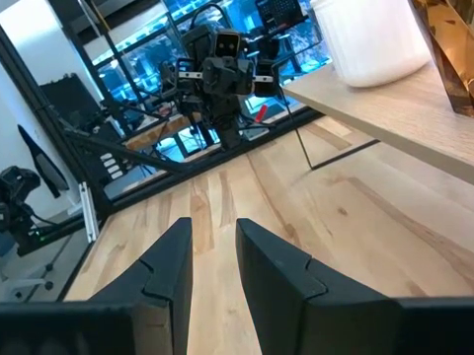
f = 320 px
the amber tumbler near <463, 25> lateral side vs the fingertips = right
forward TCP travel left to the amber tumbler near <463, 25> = 87mm
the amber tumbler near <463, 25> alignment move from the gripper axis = right: 130mm / up: 71mm
